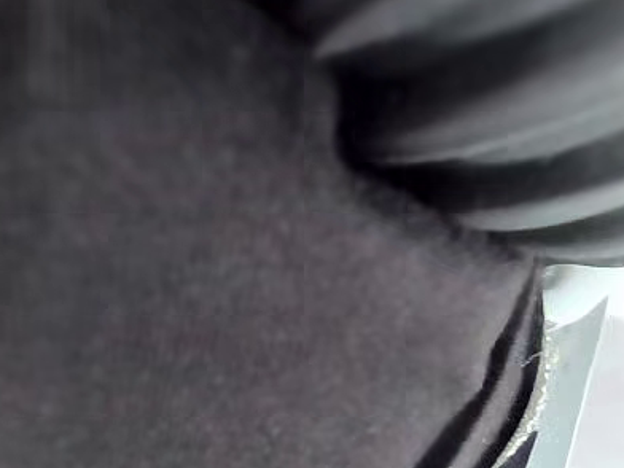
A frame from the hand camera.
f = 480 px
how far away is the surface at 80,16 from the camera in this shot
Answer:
6.9cm.
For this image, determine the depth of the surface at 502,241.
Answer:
6.9cm.
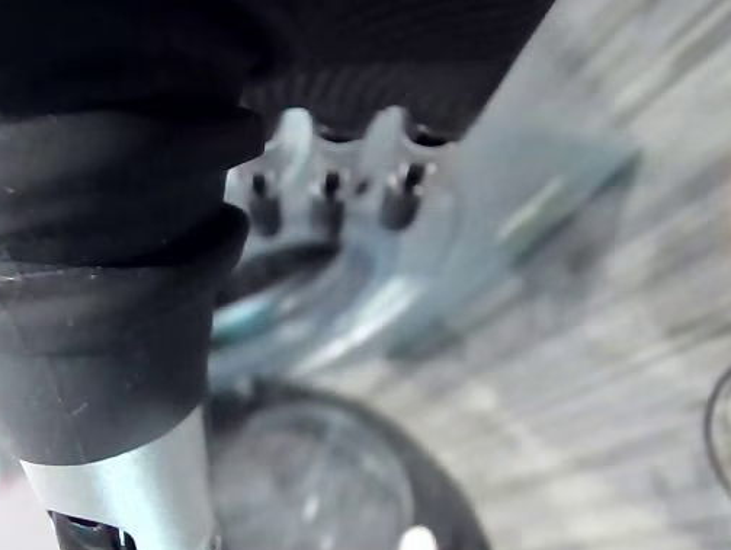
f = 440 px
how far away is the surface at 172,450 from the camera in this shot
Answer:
6.5cm.
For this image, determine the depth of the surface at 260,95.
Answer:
7.0cm.
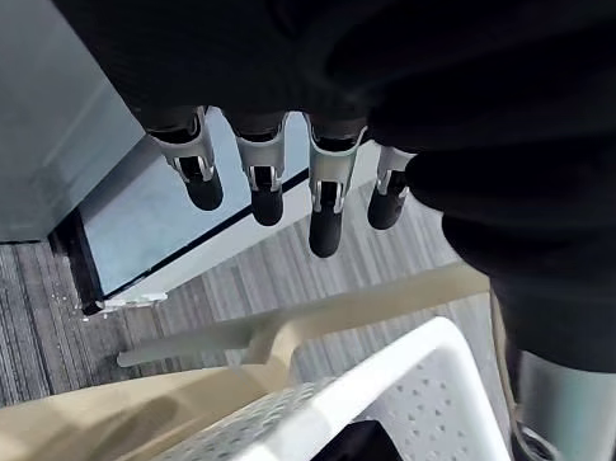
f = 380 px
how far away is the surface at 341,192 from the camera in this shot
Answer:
16.8cm.
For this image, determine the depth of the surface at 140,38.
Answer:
6.6cm.
